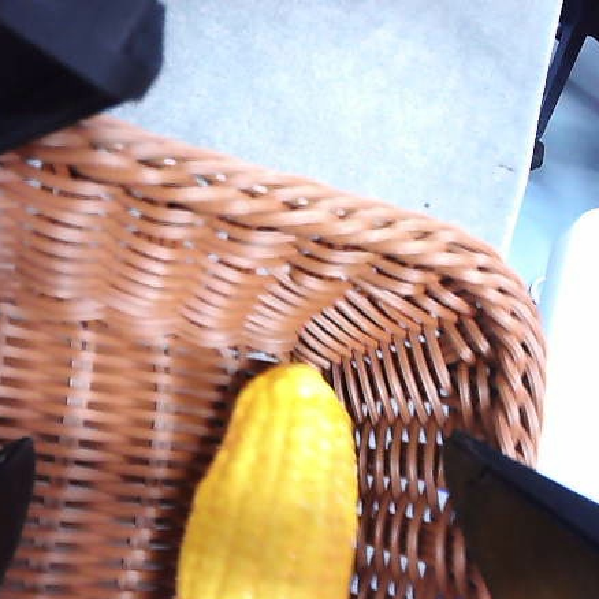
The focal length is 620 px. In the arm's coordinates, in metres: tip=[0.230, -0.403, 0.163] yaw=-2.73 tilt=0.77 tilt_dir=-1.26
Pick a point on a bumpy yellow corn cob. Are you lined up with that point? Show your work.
Bumpy yellow corn cob: pixel (270, 525)
Going straight down, the gripper lands at: (227, 483)
Gap right in the image ≈ 0.011 m
Gap up in the image ≈ -0.010 m
Image right, in the arm's axes = (cos(yaw), sin(yaw)) = (cos(-2.73), sin(-2.73)) = (-0.916, -0.400)
Image up, in the arm's axes = (-sin(yaw), cos(yaw)) = (0.400, -0.916)
Move = gap right · image right + gap up · image up = 0.011 · (-0.916, -0.400) + (-0.010) · (0.400, -0.916) = (-0.014, 0.005) m
Goal = tip + move = (0.230, -0.403) + (-0.014, 0.005) = (0.216, -0.398) m
Length of the move = √((-0.014)² + 0.005²) = 0.015 m
Lined up (within 0.02 m)? 0.015 < 0.02, so yes
